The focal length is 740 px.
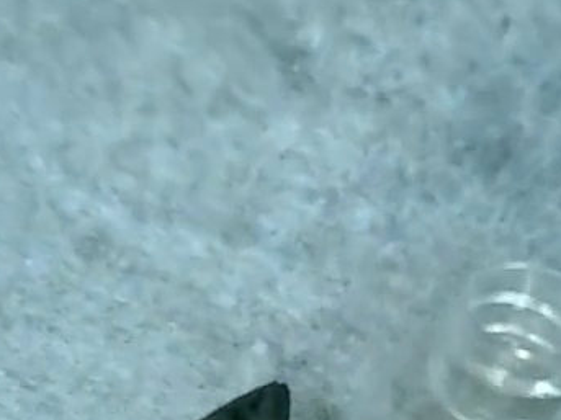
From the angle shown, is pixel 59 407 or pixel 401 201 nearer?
pixel 401 201

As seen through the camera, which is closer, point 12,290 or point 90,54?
point 90,54

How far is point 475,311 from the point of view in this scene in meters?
0.108

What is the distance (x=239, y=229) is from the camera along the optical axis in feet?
0.392

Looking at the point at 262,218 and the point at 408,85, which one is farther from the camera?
the point at 262,218

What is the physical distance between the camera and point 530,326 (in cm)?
10.6

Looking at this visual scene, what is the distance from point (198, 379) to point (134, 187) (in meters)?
0.042

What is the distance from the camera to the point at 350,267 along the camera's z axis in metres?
0.114

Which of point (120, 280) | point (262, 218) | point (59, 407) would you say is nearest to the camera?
point (262, 218)

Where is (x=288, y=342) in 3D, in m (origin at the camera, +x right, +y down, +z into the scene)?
(0.001, 0.023, 0.128)

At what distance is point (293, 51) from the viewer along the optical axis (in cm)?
10.0

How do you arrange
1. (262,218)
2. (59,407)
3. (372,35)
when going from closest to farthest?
1. (372,35)
2. (262,218)
3. (59,407)

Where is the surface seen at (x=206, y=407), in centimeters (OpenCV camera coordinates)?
(-1.5, 4.0, 14.7)

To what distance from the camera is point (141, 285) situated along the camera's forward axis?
0.136m

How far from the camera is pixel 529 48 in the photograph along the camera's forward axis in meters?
0.087

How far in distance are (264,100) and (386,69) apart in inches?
0.74

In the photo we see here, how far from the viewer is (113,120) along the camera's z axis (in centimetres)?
11.8

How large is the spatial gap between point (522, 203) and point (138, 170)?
0.198 feet

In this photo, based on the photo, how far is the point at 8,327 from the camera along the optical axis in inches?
6.22

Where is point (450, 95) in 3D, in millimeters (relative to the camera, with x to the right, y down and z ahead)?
(22, -15, 94)

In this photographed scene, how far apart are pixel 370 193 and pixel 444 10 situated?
28mm
